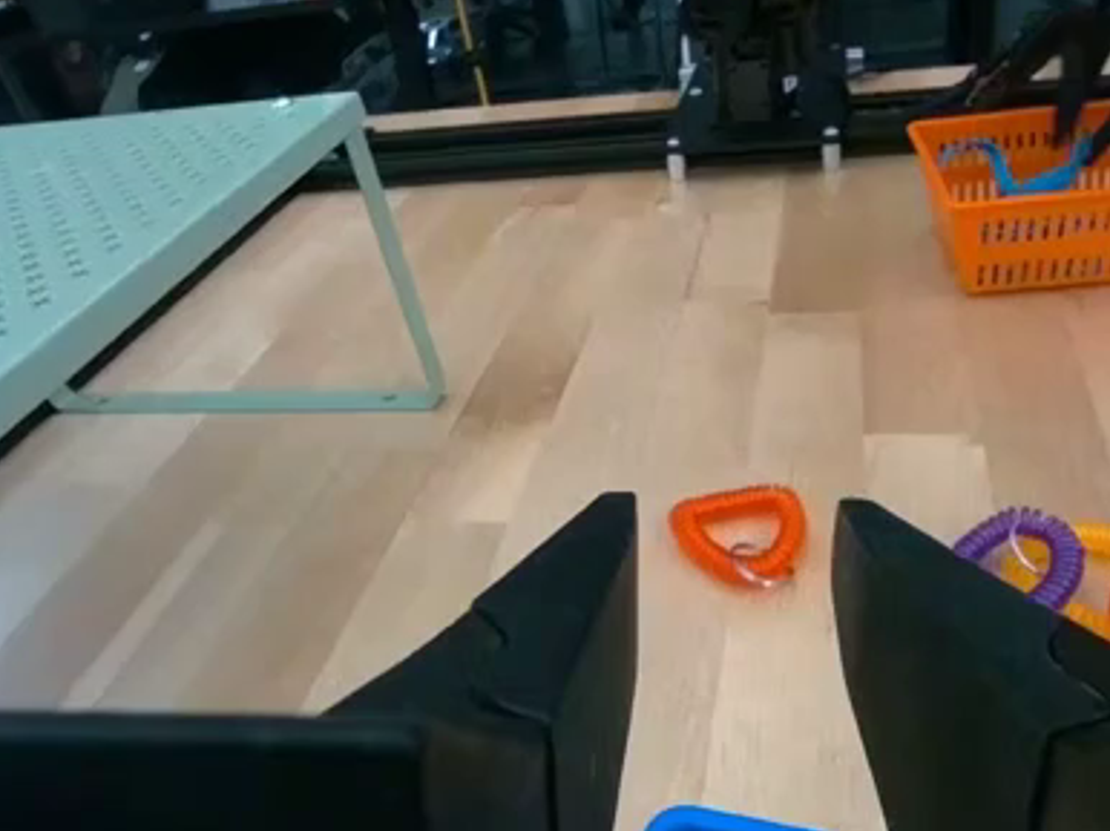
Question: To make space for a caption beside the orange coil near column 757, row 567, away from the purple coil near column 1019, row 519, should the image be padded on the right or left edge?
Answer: Left.

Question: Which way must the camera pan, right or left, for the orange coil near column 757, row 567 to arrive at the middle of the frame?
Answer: Right.

